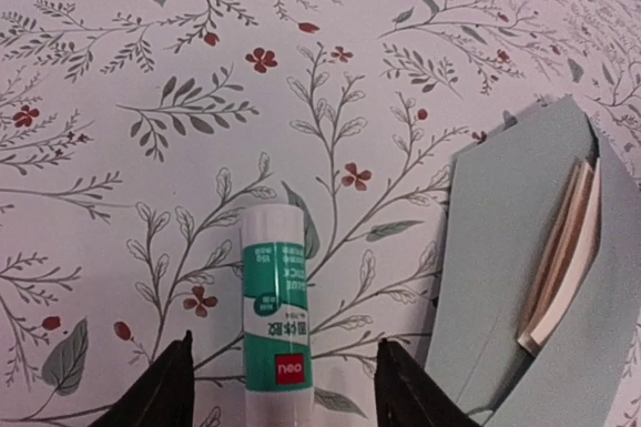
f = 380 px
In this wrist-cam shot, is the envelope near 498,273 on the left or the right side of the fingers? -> right
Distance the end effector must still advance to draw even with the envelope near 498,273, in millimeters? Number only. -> 56
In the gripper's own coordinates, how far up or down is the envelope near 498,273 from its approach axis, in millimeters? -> down: 24
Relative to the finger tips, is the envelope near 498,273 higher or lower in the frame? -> Higher.
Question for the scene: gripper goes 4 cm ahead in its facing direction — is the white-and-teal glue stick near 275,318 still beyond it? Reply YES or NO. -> NO.
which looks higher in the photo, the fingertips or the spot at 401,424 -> The fingertips.
